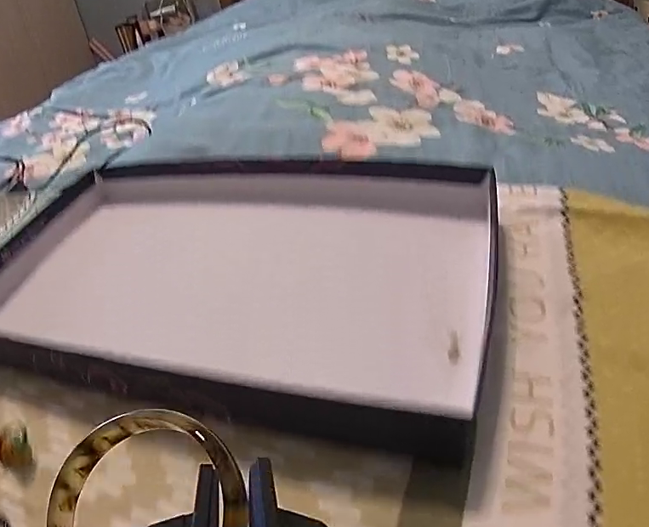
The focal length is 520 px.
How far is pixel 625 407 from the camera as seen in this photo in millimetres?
191

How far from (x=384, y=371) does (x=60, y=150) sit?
859mm

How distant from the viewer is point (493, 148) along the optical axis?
56.2 cm

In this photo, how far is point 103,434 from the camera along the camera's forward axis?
133 millimetres

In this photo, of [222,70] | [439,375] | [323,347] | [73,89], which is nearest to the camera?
[439,375]

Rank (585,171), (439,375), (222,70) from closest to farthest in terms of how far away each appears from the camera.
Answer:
(439,375) < (585,171) < (222,70)

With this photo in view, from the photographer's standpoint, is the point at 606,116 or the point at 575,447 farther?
the point at 606,116

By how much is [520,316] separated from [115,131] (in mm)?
869

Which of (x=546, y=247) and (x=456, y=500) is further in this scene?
(x=546, y=247)

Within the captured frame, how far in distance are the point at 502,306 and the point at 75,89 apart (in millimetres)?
1271

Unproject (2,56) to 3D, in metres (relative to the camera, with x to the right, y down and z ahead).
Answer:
(-1.522, -1.120, 2.116)

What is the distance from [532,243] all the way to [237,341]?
17.8 centimetres

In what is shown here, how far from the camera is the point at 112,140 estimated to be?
86.9cm

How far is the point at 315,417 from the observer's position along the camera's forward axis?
186 millimetres

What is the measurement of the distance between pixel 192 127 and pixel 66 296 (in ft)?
1.29

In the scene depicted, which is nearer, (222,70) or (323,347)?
(323,347)

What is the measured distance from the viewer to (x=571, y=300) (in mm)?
248

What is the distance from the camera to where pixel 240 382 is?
18.5cm

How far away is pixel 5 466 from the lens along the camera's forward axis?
19.4 cm

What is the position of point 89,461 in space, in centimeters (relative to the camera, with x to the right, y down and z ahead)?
(-6.7, 5.6, 13.1)

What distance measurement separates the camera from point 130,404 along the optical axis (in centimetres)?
22.1

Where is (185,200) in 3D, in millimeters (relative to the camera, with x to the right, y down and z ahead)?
(-100, -48, 374)

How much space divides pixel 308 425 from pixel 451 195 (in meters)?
0.18
